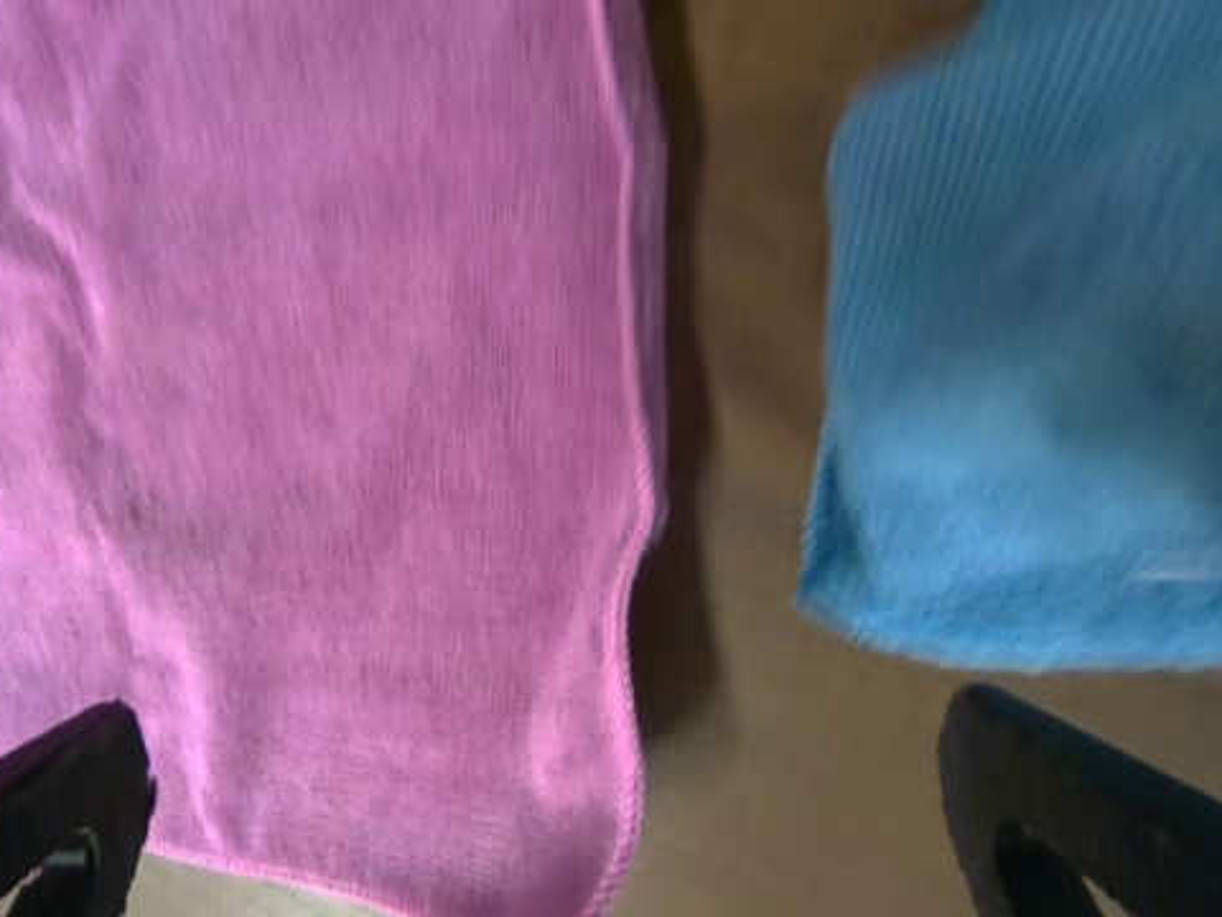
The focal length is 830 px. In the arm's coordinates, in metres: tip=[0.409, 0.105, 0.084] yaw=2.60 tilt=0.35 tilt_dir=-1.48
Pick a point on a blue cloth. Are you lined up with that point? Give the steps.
Blue cloth: pixel (1078, 513)
Going straight down, the gripper lands at: (614, 550)
Offset right in the picture ≈ 0.075 m
Offset up in the picture ≈ 0.021 m
Picture right, in the arm's axes = (cos(yaw), sin(yaw)) = (cos(2.60), sin(2.60)) = (-0.857, 0.516)
Picture up, in the arm's axes = (-sin(yaw), cos(yaw)) = (-0.516, -0.857)
Move = offset right × picture right + offset up × picture up = 0.075 × (-0.857, 0.516) + 0.021 × (-0.516, -0.857) = (-0.075, 0.021) m
New position = tip + move = (0.409, 0.105) + (-0.075, 0.021) = (0.334, 0.126) m
Distance to move = √((-0.075)² + 0.021²) = 0.078 m
Lined up (within 0.02 m)? 0.078 ≥ 0.02, so no
